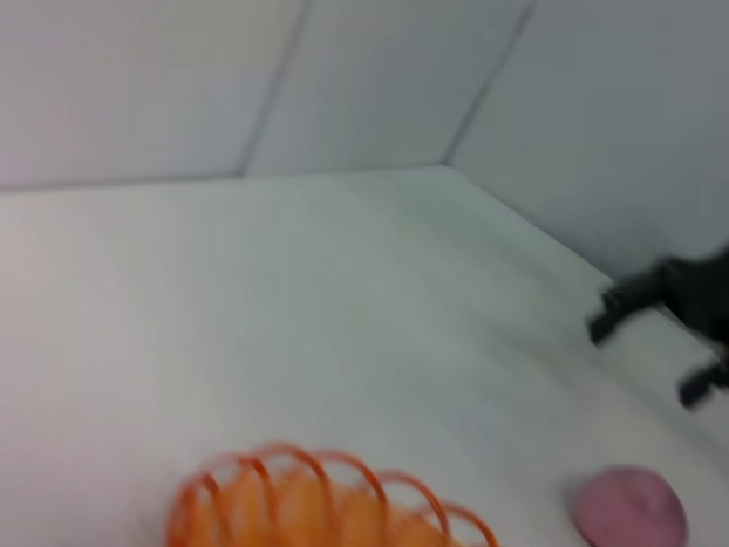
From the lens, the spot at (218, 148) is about 55 centimeters away.
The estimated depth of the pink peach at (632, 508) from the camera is 39 centimeters.
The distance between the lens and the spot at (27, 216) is 43 centimeters.
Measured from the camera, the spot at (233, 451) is 35 centimeters away.
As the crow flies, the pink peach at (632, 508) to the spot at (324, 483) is 18 centimeters.
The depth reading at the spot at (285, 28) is 52 centimeters.
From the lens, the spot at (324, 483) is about 32 centimeters away.
